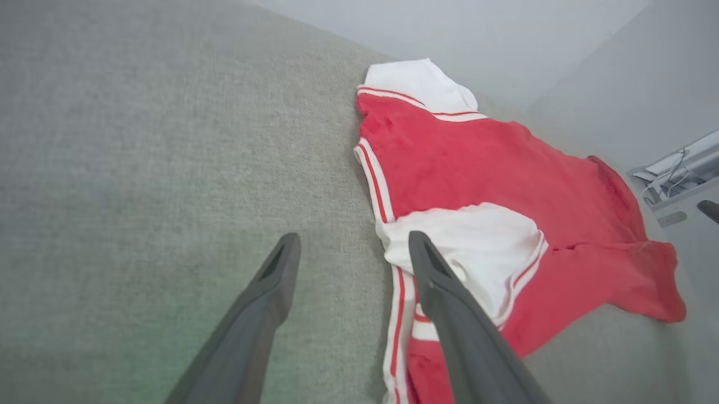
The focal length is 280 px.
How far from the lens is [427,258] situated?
0.09 meters

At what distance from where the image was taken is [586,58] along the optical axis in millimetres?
608

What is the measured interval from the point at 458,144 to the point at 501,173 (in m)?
0.05

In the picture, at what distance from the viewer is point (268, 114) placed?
19.4cm

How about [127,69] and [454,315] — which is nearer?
[454,315]

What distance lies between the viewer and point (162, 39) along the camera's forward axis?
19.3 cm

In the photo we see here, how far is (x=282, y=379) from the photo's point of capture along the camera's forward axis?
4.97 inches

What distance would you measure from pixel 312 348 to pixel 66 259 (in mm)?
118

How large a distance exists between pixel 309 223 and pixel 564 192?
304mm

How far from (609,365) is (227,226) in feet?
1.13

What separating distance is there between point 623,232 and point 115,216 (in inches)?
20.28

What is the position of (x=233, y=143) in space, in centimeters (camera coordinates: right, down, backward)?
(-7.8, -3.1, -17.2)

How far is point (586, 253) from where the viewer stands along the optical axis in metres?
0.26

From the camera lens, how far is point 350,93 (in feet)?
0.80

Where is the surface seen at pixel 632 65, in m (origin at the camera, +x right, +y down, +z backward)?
(0.679, -0.313, -0.639)

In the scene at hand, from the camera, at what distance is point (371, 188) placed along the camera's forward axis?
7.50 inches

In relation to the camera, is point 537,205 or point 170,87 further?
point 537,205

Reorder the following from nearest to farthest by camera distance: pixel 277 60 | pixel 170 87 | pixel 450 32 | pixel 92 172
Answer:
pixel 92 172
pixel 170 87
pixel 277 60
pixel 450 32

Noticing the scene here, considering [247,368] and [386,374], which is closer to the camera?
[247,368]

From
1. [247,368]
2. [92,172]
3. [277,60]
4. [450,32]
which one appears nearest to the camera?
[247,368]

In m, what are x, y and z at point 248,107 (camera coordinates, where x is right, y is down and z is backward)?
(-0.077, -0.060, -0.191)

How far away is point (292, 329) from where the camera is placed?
0.14m

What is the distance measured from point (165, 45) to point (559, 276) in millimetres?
356
